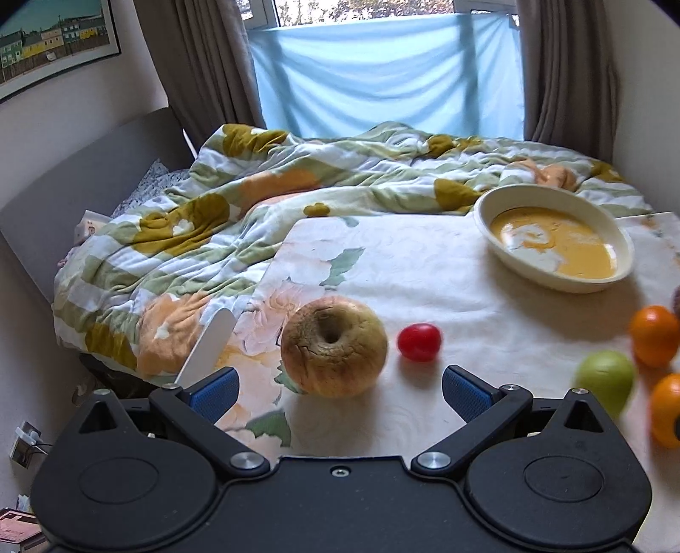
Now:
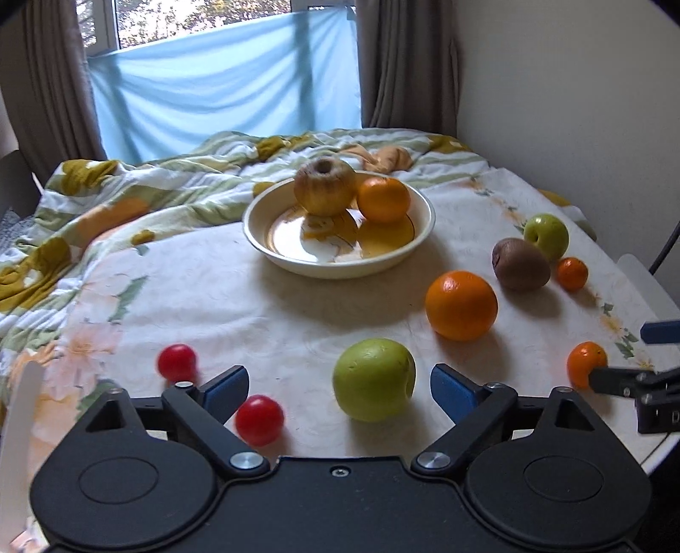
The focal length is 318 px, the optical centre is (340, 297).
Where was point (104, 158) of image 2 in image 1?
[266, 128]
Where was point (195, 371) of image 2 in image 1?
[438, 354]
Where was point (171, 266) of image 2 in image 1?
[390, 244]
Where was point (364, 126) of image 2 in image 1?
[527, 139]
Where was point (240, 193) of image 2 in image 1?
[420, 185]
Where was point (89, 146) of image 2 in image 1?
[248, 114]
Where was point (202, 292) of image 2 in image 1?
[431, 277]
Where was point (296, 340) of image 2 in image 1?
[529, 340]
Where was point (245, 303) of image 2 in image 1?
[478, 296]
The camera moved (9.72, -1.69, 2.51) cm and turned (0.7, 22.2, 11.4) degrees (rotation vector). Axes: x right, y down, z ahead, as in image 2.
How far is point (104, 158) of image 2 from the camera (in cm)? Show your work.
Same point in image 1: (266, 128)
Lens distortion: too large to triangulate
Depth by eye ≈ 106.8 cm
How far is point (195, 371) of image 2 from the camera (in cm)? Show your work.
Same point in image 1: (438, 354)
Lens distortion: too large to triangulate
Depth by eye ≈ 21.6 cm
